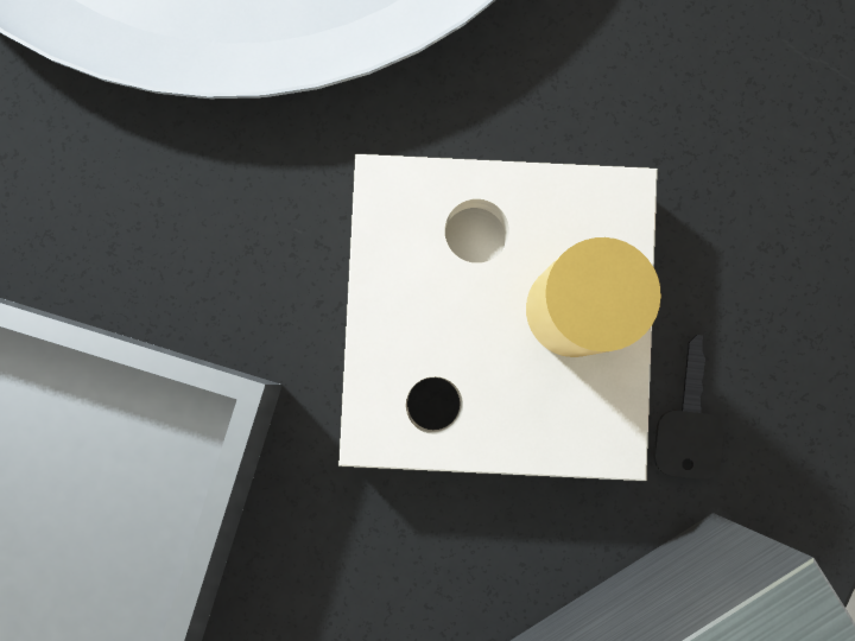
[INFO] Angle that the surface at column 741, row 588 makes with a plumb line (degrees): 0
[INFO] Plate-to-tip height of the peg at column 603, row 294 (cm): 6
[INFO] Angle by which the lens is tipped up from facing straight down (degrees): 4
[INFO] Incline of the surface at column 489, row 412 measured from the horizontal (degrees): 0
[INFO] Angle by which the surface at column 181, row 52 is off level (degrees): 20
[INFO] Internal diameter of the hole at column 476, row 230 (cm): 2
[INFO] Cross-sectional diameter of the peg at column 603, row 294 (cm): 3
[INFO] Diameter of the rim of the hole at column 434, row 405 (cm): 2
